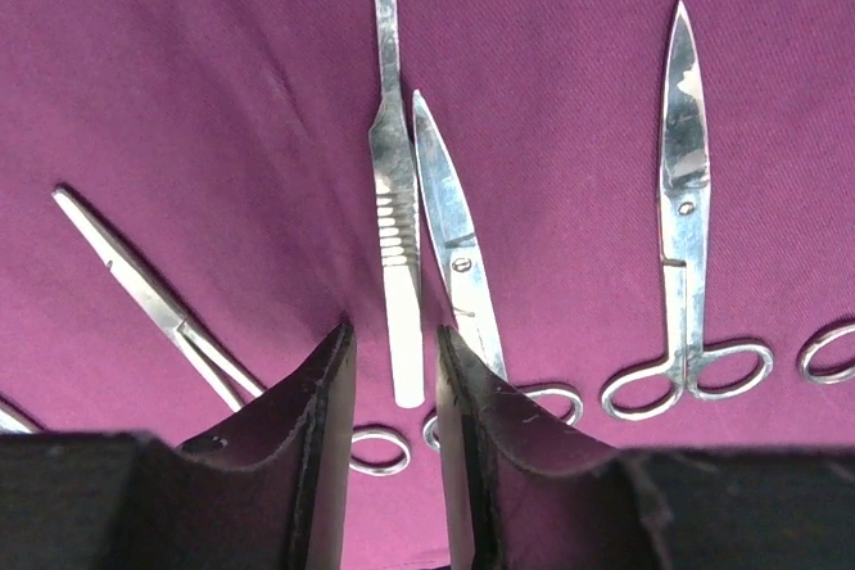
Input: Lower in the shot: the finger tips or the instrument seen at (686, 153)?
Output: the finger tips
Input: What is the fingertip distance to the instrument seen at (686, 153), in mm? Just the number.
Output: 82
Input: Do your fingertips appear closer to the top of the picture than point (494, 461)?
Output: yes
